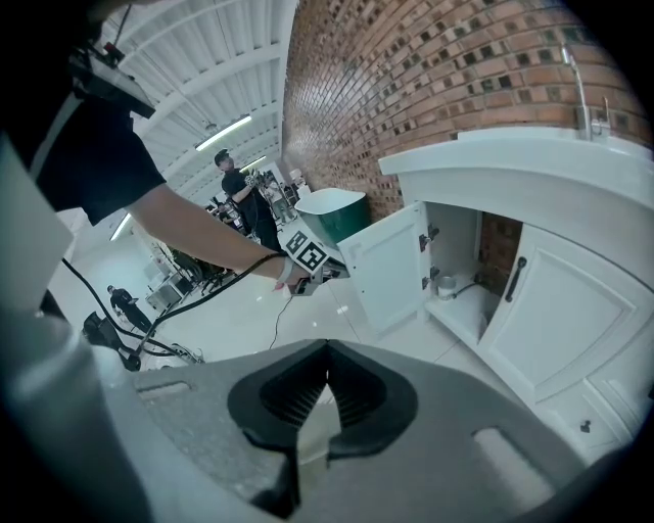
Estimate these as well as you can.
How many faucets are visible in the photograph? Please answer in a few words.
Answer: One faucet.
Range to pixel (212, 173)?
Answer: 3.92 m
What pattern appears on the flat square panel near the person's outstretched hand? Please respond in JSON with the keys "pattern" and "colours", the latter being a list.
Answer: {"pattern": "square fiducial marker", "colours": ["black", "white"]}
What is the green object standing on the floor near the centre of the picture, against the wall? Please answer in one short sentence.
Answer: It is a green bin with a white upper part.
